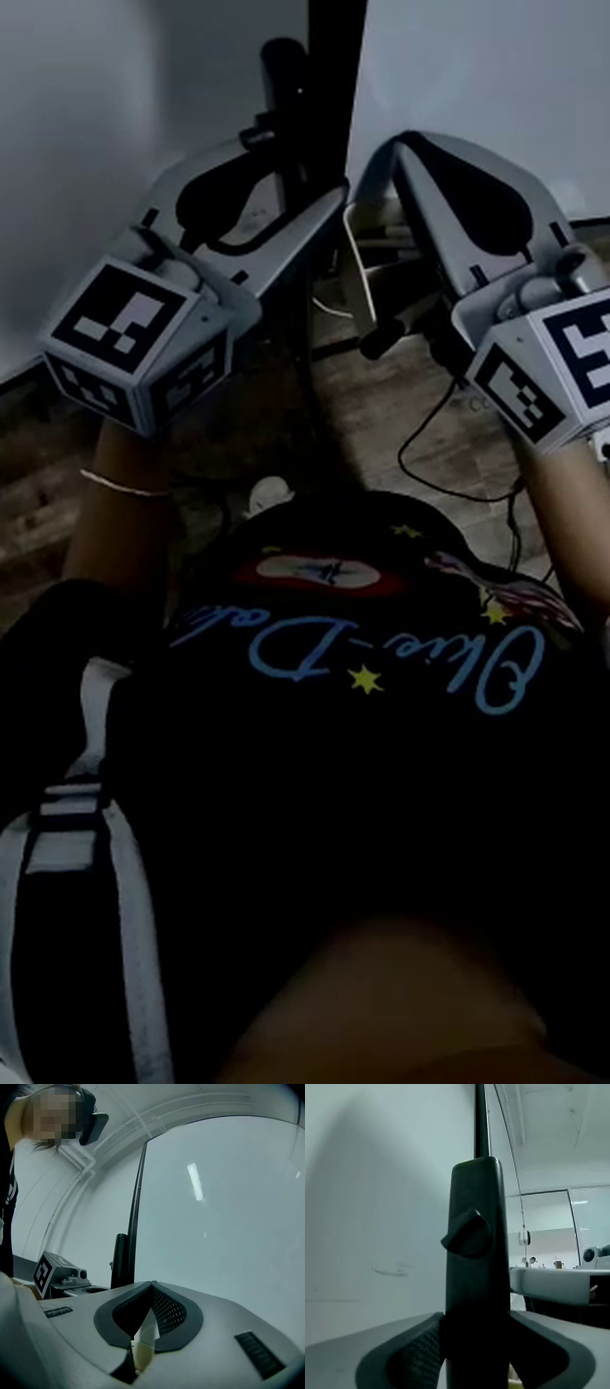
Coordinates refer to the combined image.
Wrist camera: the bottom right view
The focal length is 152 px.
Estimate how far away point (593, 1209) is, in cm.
208.9
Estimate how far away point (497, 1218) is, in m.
0.101
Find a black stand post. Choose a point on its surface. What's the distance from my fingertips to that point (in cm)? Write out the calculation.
Where the fingertips would meet: pixel (489, 1305), depth ≈ 11.0 cm
Black stand post: pixel (477, 1245), depth ≈ 9.7 cm
Forward = object depth − fingertip depth = 9.7 − 11.0 = -1.3 cm
Right of the fingertips ≈ -0.9 cm
Down from the fingertips ≈ -4.7 cm
Distance = √(forward² + right² + down²) = √((-1.3)² + (-0.9)² + (-4.7)²) = 5.0 cm
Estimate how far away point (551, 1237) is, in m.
2.297
